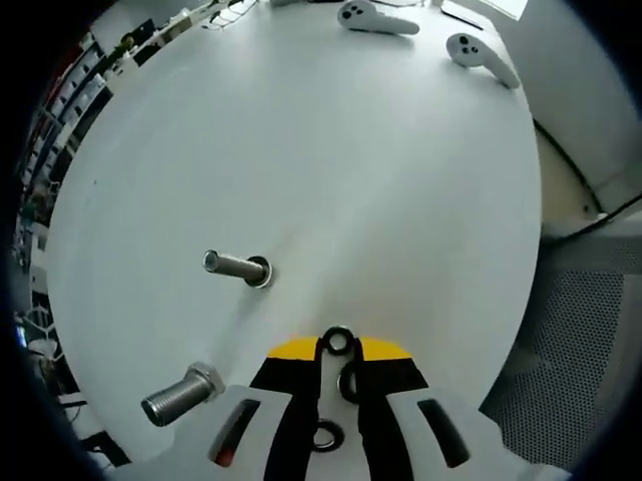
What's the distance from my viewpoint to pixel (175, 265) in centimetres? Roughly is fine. Pixel (175, 265) sits 14 centimetres from the camera.
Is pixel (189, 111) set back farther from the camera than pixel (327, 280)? yep
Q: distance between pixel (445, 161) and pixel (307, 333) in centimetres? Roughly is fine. Pixel (445, 161) and pixel (307, 333) sit about 17 centimetres from each other.
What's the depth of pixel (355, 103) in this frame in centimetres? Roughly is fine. The distance between the lens and pixel (355, 103) is 16 centimetres.
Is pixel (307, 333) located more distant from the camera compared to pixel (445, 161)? nope
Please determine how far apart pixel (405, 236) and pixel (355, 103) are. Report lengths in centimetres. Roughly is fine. Taking depth into account, pixel (405, 236) and pixel (355, 103) are 13 centimetres apart.
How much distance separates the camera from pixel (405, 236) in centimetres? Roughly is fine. The camera is separated from pixel (405, 236) by 14 centimetres.
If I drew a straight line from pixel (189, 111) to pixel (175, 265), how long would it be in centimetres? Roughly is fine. As the crow flies, pixel (189, 111) to pixel (175, 265) is 19 centimetres.
